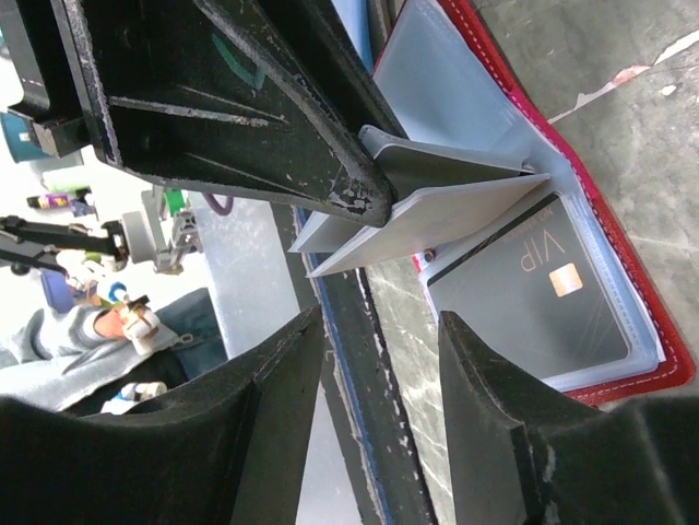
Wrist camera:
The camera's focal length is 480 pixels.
Is the dark card at x=521, y=287 closer to the left or right edge of the photo? right
If the arm jogs its gripper a bit to the right in the camera image, does that move it away from or toward the dark card at x=521, y=287? toward
